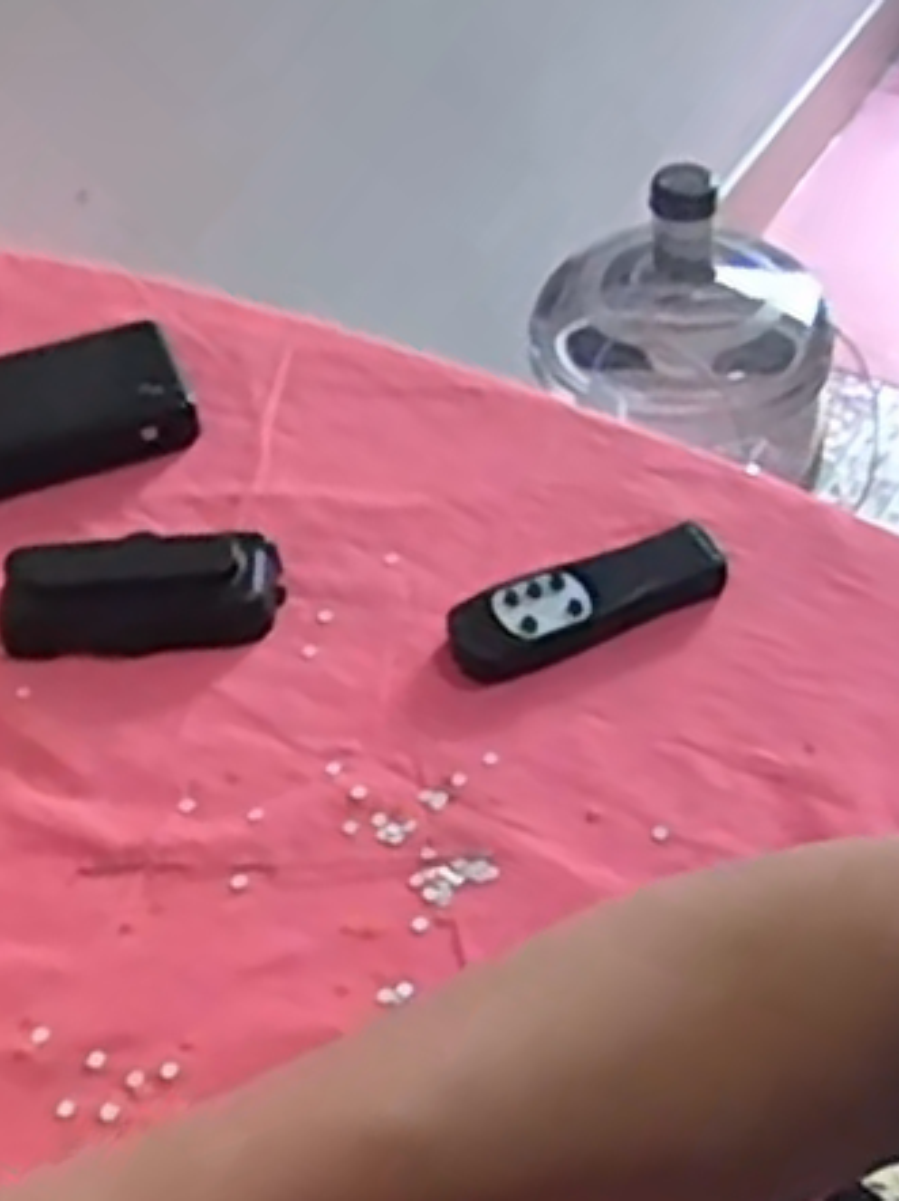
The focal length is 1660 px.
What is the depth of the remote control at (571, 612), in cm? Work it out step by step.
Edge pixels: (450, 656), (723, 551)
True size across the view ≈ 11.6 cm
Size in pixels = √((723 - 450)² + (656 - 551)²) = 292 px
Distance from the camera = focal length × true size / size in pixels = 1660 × 11.6 / 292 = 65.9 cm
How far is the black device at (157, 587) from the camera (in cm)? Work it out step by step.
Edge pixels: (0, 599), (284, 594)
True size across the view ≈ 11.4 cm
Size in pixels = √((284 - 0)² + (599 - 594)²) = 284 px
Distance from the camera = focal length × true size / size in pixels = 1660 × 11.4 / 284 = 66.6 cm
